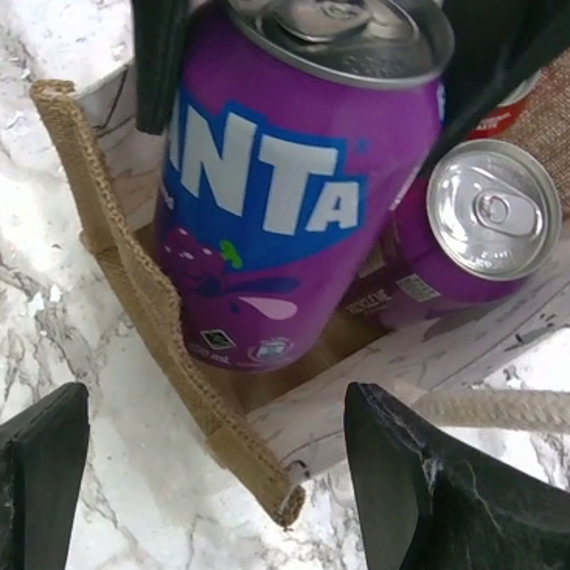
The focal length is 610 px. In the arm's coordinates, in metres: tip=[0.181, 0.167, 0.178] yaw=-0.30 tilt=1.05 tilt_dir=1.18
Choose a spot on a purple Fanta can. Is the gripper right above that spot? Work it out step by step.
Purple Fanta can: at (289, 176)
Going straight down, the gripper lands at: (204, 397)
Error right in the picture ≈ 0.012 m
Error up in the picture ≈ 0.045 m
Picture right, in the arm's axes = (cos(yaw), sin(yaw)) = (cos(-0.30), sin(-0.30)) = (0.955, -0.296)
Picture up, in the arm's axes = (-sin(yaw), cos(yaw)) = (0.296, 0.955)
Move = error right · picture right + error up · picture up = 0.012 · (0.955, -0.296) + 0.045 · (0.296, 0.955) = (0.025, 0.039) m
Target = tip + move = (0.181, 0.167) + (0.025, 0.039) = (0.206, 0.206) m
Distance to move = √(0.025² + 0.039²) = 0.046 m
Lined up (within 0.02 m)? 0.046 ≥ 0.02, so no
